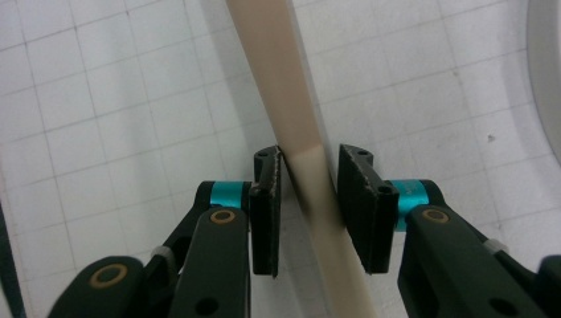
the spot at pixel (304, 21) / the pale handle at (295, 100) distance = 3.7 cm
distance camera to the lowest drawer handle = lowest drawer handle not visible
